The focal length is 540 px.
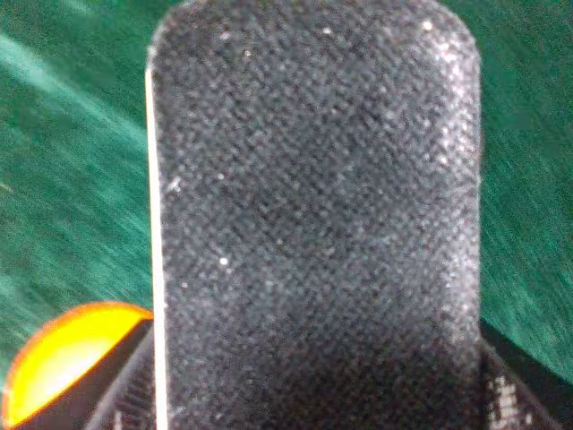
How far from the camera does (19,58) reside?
227mm

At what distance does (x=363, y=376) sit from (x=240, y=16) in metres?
0.056

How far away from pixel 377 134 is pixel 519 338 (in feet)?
0.730

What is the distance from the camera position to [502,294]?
258 mm

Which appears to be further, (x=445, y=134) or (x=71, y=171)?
(x=71, y=171)

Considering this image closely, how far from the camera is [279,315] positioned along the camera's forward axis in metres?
0.084

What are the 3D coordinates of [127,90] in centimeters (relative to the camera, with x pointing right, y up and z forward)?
(-6.8, 5.3, 23.1)

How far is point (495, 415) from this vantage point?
0.279 ft

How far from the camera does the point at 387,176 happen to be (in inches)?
3.08

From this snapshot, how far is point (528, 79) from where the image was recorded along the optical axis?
0.236 m

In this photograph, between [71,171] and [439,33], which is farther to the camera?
[71,171]

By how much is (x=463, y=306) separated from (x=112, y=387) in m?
0.053

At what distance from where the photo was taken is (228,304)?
0.274 ft

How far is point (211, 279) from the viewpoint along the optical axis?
0.082m

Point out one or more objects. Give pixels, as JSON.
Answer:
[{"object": "orange", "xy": [63, 350]}]

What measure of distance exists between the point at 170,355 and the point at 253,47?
0.047 m

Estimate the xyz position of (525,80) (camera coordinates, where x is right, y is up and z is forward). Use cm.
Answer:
(10.2, 5.8, 23.6)

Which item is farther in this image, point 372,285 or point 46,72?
point 46,72
